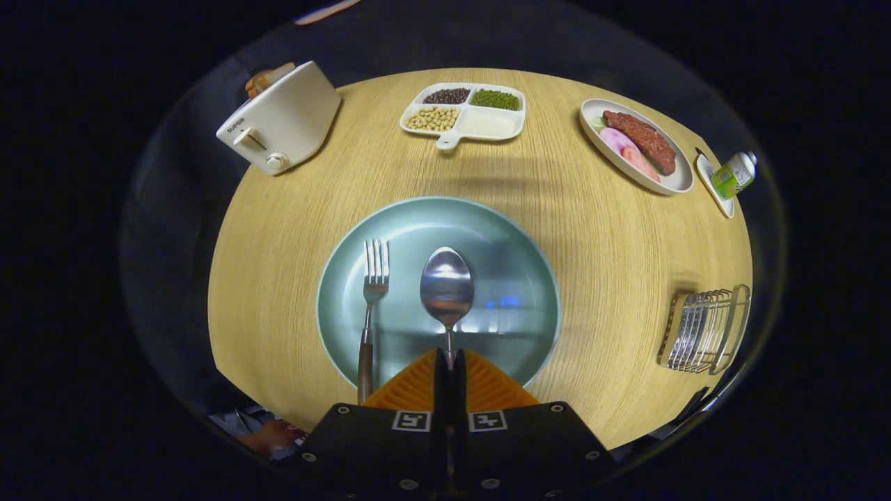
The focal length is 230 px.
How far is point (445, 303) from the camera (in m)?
0.171
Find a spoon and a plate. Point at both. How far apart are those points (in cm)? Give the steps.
Spoon: pixel (447, 282), depth ≈ 17.7 cm
Plate: pixel (509, 328), depth ≈ 17.9 cm
Offset across the image ≈ 6.8 cm
Depth offset = 17.9 - 17.7 = 0.2 cm
Straight-line distance = √(offset across the image² + depth offset²) = √(6.8² + 0.2²) = 6.8 cm
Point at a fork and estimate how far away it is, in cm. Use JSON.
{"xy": [376, 286], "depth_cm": 19.9}
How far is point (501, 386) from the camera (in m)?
0.092
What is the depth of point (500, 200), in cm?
21.9
